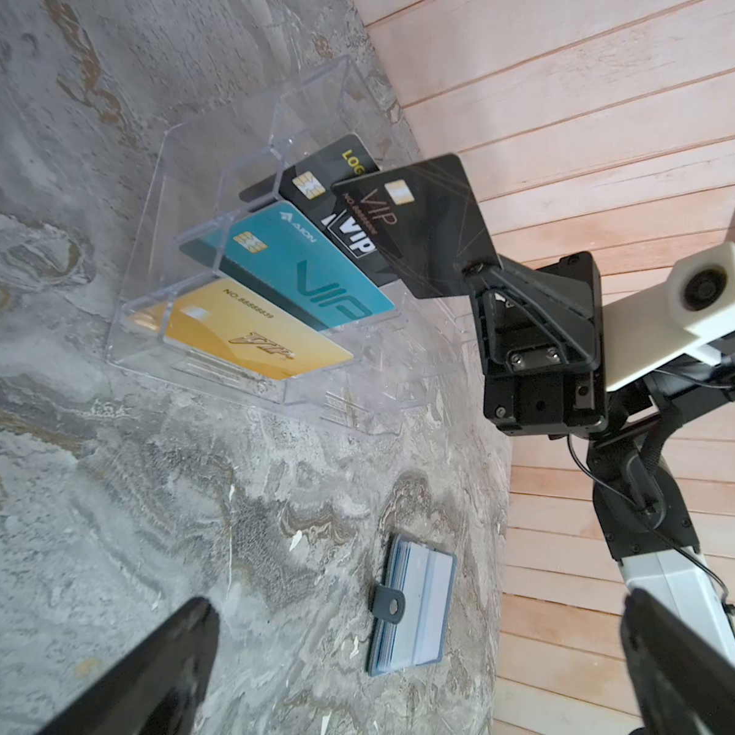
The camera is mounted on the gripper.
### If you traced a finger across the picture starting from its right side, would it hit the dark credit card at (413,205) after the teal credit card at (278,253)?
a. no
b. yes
a.

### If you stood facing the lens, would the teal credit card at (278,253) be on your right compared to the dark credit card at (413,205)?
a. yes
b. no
a.

